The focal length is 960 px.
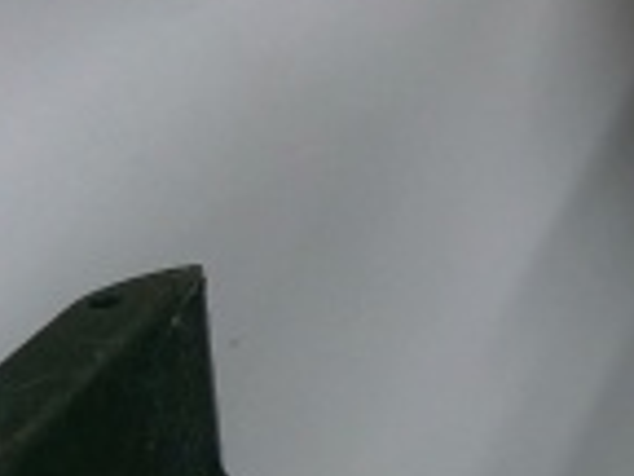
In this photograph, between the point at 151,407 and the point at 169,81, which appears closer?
the point at 151,407

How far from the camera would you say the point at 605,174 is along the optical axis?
0.589 ft

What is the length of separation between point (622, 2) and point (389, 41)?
5.1 cm

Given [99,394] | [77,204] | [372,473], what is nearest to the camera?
[99,394]

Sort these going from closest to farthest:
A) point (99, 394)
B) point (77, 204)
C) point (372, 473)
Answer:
point (99, 394) < point (372, 473) < point (77, 204)

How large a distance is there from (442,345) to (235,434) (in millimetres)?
37

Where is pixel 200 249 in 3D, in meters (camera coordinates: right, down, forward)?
(-0.019, 0.002, 0.176)

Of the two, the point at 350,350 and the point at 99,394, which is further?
the point at 350,350

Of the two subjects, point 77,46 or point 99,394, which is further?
point 77,46

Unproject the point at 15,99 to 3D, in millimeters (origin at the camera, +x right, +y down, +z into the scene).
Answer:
(-53, -25, 189)

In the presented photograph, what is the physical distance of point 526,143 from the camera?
7.18 inches

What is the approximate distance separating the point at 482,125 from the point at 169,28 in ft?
0.21

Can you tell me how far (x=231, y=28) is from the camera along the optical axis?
194 millimetres

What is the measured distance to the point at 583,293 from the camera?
6.69 inches

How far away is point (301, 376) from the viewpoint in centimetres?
16.6

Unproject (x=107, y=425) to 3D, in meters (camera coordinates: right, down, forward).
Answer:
(-0.016, 0.015, 0.082)

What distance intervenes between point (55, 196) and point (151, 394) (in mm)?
98

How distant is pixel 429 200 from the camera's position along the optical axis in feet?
0.58

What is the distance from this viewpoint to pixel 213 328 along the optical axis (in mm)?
170

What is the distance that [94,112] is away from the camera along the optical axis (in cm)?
18.7

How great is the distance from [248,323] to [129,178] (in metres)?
0.04

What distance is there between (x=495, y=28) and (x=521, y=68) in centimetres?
1.1

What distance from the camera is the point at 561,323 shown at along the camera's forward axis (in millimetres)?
168
